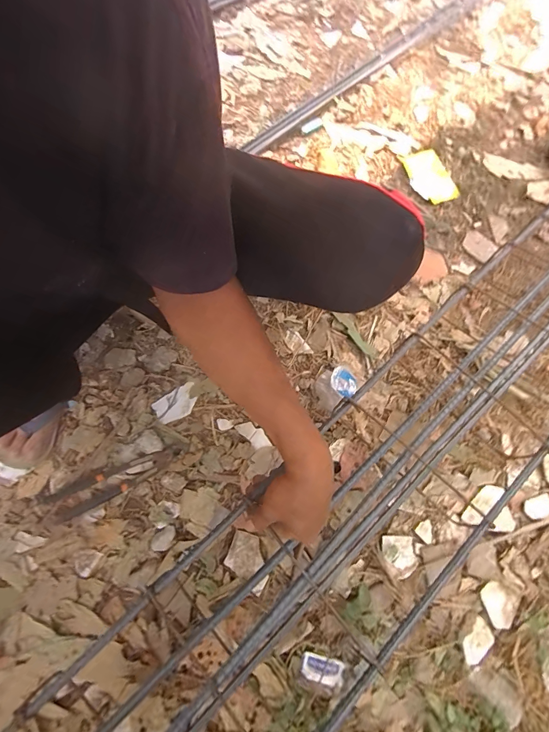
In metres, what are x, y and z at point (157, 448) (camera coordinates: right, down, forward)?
(-0.195, 0.138, 0.574)

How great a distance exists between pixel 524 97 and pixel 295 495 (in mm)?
1211

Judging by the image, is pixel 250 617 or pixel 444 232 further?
pixel 444 232

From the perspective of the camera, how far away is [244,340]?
34.5 cm

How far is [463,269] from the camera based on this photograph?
75.4cm

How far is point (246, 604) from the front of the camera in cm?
52.1

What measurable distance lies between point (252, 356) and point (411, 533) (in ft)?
1.448

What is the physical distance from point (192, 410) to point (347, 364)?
0.300 metres

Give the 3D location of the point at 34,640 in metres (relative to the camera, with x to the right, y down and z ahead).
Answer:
(-0.334, 0.383, 0.481)

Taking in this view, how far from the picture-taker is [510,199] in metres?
0.798

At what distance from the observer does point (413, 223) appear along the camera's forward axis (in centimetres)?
28.8

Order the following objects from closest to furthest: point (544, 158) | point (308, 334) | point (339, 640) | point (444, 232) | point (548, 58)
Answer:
point (339, 640), point (308, 334), point (444, 232), point (544, 158), point (548, 58)

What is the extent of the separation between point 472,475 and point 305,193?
1.814ft

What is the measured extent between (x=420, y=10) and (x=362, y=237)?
1.202 metres

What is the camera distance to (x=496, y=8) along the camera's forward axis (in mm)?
1013

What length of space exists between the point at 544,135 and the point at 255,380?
1.066m

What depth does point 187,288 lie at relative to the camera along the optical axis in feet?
1.031

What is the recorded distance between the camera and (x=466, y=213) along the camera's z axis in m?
0.799

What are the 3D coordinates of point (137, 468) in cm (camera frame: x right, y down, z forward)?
(-22.9, 17.1, 57.5)

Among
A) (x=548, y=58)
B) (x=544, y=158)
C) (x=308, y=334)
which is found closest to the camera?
(x=308, y=334)

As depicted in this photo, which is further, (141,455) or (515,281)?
(515,281)

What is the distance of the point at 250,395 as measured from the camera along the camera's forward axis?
1.125ft

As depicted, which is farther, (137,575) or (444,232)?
(444,232)
